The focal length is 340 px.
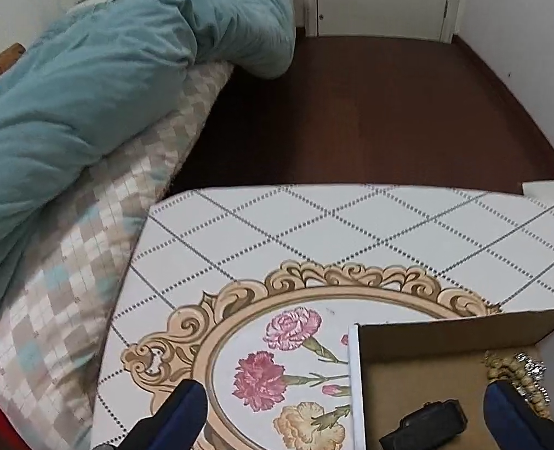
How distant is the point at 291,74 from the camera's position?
1552 millimetres

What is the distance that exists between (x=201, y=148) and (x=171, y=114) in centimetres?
71.4

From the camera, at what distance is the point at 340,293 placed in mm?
285

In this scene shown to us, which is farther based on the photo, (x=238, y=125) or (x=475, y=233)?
(x=238, y=125)

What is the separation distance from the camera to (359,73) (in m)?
1.495

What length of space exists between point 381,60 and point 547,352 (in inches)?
68.64

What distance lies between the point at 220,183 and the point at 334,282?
860mm

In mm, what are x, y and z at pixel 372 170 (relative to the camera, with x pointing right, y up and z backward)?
(298, 179, -1040)

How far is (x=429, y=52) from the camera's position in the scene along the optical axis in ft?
5.487

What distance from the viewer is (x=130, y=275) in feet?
1.102

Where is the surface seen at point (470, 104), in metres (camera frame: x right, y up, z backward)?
(0.830, 0.585, -1.269)

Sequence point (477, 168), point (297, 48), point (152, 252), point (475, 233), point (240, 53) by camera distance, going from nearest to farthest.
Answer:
1. point (475, 233)
2. point (152, 252)
3. point (240, 53)
4. point (477, 168)
5. point (297, 48)

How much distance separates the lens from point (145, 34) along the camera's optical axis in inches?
16.40

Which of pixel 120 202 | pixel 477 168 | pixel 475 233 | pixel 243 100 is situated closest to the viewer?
pixel 475 233

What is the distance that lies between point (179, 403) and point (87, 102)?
15.30 inches

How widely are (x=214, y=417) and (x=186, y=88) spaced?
0.571 m

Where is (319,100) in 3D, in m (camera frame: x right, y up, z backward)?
(0.157, 0.530, -1.352)

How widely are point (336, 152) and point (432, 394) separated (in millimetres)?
984

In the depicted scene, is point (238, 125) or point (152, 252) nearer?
point (152, 252)

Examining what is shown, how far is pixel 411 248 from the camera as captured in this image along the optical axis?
0.997ft

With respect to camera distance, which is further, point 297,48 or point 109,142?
point 297,48

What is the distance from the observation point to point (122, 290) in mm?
327

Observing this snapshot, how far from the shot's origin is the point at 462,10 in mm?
1562
